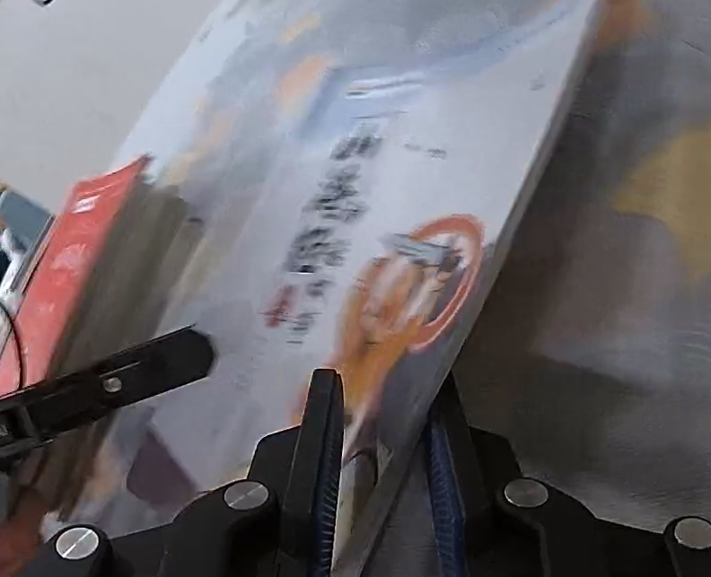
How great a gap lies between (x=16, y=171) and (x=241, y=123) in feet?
4.444

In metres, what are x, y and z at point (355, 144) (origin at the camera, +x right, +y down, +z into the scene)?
(0.000, -0.061, 0.227)

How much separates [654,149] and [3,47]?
5.515 feet

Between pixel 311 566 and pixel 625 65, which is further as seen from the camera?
pixel 625 65

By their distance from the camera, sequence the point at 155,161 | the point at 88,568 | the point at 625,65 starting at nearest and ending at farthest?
the point at 88,568 < the point at 625,65 < the point at 155,161

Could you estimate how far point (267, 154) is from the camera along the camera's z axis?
0.982 feet

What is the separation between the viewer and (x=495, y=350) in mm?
140

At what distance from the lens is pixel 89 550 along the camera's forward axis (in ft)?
0.215

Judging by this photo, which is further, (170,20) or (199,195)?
(170,20)

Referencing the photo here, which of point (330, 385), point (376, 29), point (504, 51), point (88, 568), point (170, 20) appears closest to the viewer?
point (88, 568)

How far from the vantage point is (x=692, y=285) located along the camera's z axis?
0.107m

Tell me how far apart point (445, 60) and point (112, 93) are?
4.999 feet

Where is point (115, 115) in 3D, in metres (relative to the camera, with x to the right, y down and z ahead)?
(-0.716, -0.500, 1.466)

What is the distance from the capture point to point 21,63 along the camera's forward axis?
127.6 centimetres

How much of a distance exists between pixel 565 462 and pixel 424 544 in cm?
4.2

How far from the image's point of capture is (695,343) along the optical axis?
10.2 cm

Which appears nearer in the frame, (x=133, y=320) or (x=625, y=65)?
(x=625, y=65)

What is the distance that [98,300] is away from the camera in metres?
0.302

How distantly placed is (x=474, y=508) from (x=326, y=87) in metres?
0.258

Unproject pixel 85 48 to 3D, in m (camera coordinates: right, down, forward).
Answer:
(-0.802, -0.688, 1.373)

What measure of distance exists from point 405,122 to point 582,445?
14.0 centimetres

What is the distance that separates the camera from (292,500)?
8.0cm

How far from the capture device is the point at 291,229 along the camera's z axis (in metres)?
0.230
